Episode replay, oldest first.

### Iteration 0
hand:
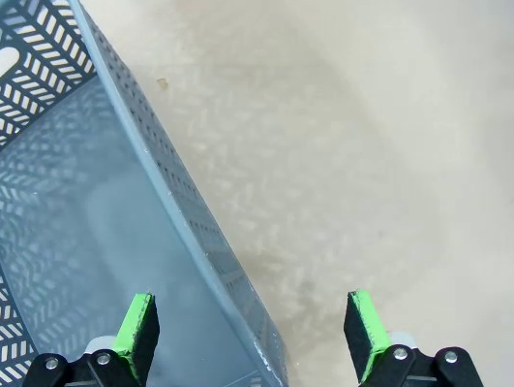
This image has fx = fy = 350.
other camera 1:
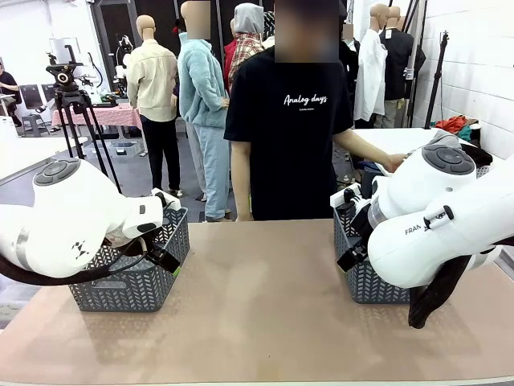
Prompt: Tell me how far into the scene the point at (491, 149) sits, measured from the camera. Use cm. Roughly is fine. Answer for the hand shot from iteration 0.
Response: The distance between the lens and the point at (491, 149) is 24 centimetres.


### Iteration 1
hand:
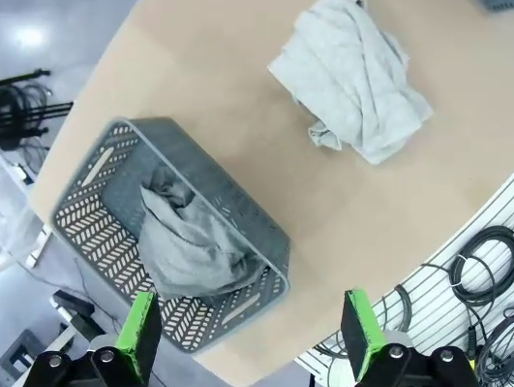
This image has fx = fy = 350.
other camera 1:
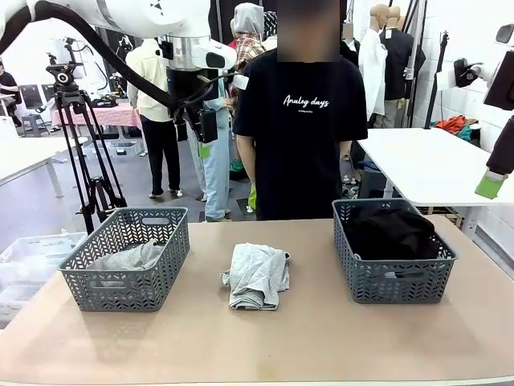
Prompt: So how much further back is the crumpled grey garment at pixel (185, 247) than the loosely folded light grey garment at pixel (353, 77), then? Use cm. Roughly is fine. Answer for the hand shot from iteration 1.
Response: Measured from the camera, the crumpled grey garment at pixel (185, 247) sits behind the loosely folded light grey garment at pixel (353, 77) by 8 centimetres.

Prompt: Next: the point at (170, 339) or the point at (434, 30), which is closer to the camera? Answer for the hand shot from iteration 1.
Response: Checking the point at (170, 339) against the point at (434, 30), the one with less depth is the point at (434, 30).

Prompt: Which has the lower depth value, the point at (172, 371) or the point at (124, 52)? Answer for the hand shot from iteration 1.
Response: In the depth comparison of the point at (172, 371) and the point at (124, 52), the closer one is the point at (124, 52).

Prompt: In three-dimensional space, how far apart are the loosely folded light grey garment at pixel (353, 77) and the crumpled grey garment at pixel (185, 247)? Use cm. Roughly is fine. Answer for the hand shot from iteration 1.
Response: The estimated distance from the crumpled grey garment at pixel (185, 247) to the loosely folded light grey garment at pixel (353, 77) is 31 centimetres.

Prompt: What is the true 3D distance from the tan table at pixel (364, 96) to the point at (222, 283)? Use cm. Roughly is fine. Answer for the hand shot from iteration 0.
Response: From the tan table at pixel (364, 96) to the point at (222, 283) it is 20 centimetres.

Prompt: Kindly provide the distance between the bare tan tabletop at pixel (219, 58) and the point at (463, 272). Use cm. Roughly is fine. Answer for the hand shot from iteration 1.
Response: The Euclidean distance from the bare tan tabletop at pixel (219, 58) to the point at (463, 272) measures 63 centimetres.

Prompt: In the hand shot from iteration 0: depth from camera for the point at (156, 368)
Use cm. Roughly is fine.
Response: Relative to the camera, the point at (156, 368) sits at a depth of 24 centimetres.

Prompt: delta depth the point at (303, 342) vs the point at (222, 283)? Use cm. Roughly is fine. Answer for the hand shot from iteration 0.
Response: Subtracting the depth of the point at (222, 283) from that of the point at (303, 342) gives 11 centimetres.

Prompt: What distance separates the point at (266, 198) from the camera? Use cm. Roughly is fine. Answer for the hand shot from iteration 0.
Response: The distance from the camera to the point at (266, 198) is 26 centimetres.

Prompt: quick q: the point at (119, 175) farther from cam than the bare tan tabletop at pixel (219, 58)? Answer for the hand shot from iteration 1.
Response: Yes

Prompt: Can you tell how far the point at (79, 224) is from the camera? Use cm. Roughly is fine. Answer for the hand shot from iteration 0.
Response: In camera coordinates, the point at (79, 224) has a depth of 26 centimetres.

